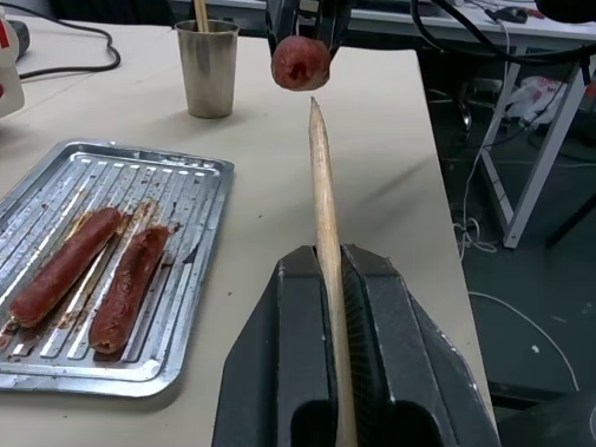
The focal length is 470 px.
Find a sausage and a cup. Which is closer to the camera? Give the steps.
Sausage: pixel (301, 63), depth ≈ 22.4 cm
Cup: pixel (208, 65), depth ≈ 44.4 cm
Compare the depths: 22.4 < 44.4
Closer to the camera: sausage
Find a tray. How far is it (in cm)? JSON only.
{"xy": [58, 381], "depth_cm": 19.4}
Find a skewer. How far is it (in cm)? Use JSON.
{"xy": [323, 242], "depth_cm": 10.0}
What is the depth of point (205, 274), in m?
0.26
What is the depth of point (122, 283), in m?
0.23
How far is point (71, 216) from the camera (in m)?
0.30
